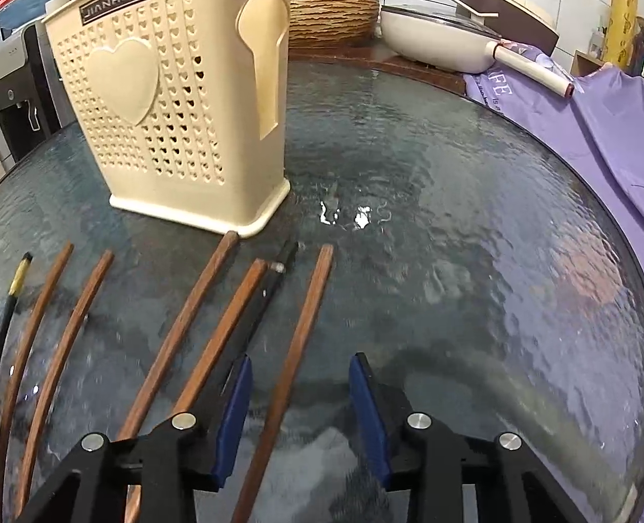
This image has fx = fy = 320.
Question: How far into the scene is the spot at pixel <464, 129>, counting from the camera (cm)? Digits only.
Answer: 32.7

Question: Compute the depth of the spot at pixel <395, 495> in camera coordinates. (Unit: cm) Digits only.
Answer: 9.4

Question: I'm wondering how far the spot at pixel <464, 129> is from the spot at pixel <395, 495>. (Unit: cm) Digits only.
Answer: 36.9

